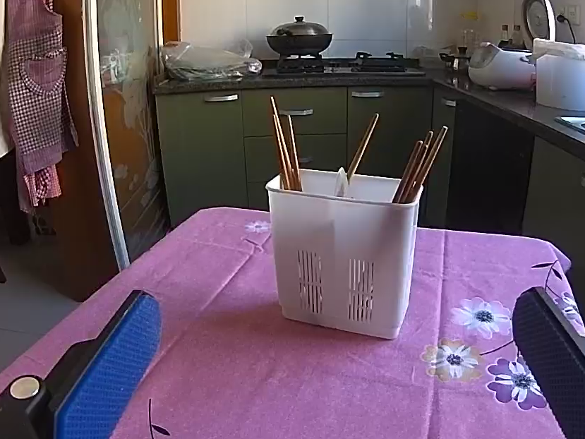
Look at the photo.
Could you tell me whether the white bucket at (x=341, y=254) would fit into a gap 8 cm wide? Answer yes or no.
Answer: No
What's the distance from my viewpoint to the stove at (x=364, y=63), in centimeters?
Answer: 209.3
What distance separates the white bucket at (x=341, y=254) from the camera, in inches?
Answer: 16.0
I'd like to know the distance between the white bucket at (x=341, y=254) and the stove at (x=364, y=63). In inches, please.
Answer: 71.2
